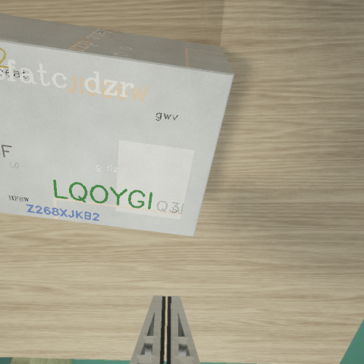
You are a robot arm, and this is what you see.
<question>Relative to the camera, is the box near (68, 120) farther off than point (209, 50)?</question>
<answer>no</answer>
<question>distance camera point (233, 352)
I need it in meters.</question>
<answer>approximately 0.458 m</answer>
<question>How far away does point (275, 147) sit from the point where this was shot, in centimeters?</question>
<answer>approximately 27.1 cm</answer>
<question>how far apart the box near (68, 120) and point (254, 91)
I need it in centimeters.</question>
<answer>approximately 14.3 cm</answer>
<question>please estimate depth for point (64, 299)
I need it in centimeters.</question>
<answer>approximately 39.2 cm</answer>
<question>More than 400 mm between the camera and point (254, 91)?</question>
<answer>no</answer>
